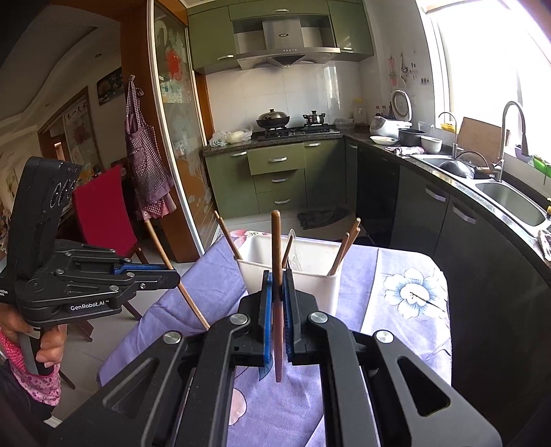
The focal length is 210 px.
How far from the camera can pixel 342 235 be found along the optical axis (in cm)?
174.5

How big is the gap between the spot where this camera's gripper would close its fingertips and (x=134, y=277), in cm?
11.0

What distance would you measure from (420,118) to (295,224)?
1496mm

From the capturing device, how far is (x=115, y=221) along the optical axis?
1063mm

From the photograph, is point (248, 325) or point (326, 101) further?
point (326, 101)

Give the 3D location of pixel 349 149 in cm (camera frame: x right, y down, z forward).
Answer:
(64.6, -66.5, 165.3)

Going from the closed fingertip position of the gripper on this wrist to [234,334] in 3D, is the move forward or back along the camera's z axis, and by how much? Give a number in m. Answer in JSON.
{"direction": "back", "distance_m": 0.056}

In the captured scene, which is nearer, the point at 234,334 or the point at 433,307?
the point at 234,334

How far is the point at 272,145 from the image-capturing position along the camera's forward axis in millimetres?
1672

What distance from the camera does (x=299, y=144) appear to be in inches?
64.06

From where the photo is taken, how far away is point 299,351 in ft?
0.216

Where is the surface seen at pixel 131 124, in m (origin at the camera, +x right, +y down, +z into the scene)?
(-0.921, -0.659, 1.023)

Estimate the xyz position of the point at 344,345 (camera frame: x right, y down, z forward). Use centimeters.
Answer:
(2.5, 4.1, 6.3)

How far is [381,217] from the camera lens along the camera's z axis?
1.291 metres

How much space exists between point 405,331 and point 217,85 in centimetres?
245.8

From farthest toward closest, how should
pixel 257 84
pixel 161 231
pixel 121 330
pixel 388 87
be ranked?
pixel 161 231, pixel 257 84, pixel 388 87, pixel 121 330

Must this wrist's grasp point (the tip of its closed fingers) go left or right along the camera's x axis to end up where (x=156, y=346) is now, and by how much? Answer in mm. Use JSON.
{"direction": "left", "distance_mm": 42}

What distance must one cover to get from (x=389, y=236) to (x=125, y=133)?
1.824 meters

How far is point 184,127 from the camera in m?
1.422

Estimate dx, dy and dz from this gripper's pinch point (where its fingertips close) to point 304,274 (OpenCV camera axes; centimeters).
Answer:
(3.4, 1.9, 11.2)

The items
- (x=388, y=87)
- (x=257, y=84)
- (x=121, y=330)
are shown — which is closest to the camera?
(x=121, y=330)

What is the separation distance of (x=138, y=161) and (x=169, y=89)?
57.5cm

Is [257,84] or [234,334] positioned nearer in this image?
[234,334]

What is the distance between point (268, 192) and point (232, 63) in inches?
53.03

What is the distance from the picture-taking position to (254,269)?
10.80 inches

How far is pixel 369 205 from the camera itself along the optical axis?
1465 mm

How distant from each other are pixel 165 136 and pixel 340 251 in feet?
4.229
